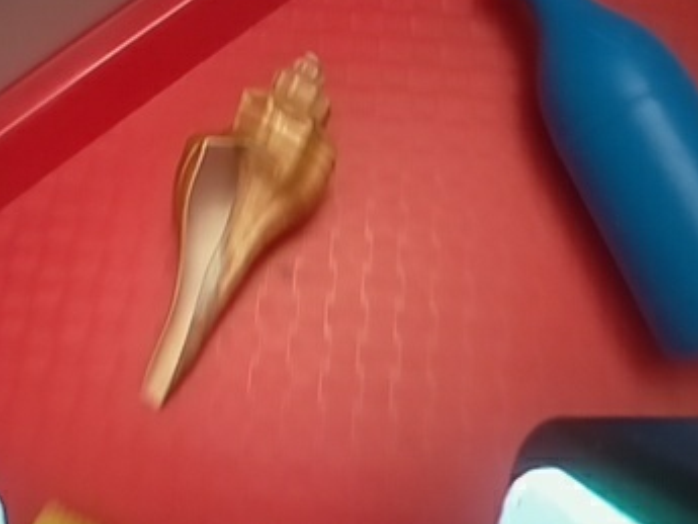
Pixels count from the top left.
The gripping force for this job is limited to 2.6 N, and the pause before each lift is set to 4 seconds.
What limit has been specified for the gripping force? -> 2.6 N
does the shell at <249, 201> exceed 12 cm in distance from the camera
(yes/no) -> yes
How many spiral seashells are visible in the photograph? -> There is one spiral seashell visible.
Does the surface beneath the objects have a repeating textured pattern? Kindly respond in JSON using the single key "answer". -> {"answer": "yes"}
distance from camera to the bottle at <662, 170>? -> 15.1 cm or so.
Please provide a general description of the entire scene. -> A golden-brown spiral shell lies on a red, textured surface with a raised edge at the upper left. A smooth blue object shaped like a bottle or pin is at the upper right. A dark object with a bright teal-white area appears at the lower right, and a small yellow-orange item is partly visible at the lower left.
